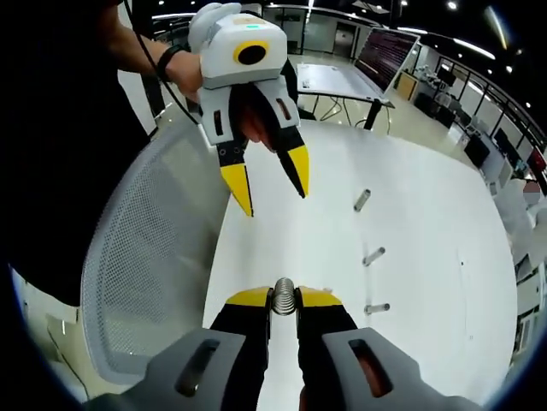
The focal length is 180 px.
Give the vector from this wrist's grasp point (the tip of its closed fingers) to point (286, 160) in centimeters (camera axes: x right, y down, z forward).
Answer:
(0.2, -10.7, 4.0)

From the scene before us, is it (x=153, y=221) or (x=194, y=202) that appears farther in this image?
(x=194, y=202)

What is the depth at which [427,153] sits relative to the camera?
509 mm

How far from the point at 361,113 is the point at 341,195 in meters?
2.597

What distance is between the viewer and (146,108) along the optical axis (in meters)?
1.339

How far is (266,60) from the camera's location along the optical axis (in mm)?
113

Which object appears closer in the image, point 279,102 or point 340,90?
point 279,102

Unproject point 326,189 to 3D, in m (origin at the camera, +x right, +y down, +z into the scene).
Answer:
(0.096, -0.041, 0.372)

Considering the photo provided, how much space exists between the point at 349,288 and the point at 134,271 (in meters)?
0.334

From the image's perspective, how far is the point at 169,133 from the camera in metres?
0.239

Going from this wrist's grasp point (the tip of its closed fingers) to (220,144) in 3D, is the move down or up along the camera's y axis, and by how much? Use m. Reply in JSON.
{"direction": "up", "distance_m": 0.117}

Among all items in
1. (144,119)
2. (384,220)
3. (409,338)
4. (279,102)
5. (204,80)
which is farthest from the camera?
(144,119)

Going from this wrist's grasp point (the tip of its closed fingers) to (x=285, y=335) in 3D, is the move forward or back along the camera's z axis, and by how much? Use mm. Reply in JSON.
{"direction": "forward", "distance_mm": 92}

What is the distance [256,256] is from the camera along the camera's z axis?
0.942 ft

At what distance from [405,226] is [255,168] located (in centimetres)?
36.0

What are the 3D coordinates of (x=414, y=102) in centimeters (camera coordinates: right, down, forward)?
(336.5, -269.3, 302.5)

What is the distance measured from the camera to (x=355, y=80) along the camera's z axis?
0.452 metres

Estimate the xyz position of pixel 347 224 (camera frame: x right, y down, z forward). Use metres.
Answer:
(0.126, 0.029, 0.325)

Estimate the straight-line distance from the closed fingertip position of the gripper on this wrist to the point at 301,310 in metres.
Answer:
0.046

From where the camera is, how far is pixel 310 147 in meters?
0.450

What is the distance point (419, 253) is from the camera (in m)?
0.290

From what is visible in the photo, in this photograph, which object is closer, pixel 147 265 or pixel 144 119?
pixel 147 265

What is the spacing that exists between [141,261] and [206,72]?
0.263m

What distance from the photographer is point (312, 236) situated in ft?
1.017

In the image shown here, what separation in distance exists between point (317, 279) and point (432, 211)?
0.366 meters

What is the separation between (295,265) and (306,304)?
199 millimetres

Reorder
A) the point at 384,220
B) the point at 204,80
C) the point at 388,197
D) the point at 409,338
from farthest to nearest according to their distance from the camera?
the point at 388,197
the point at 384,220
the point at 409,338
the point at 204,80
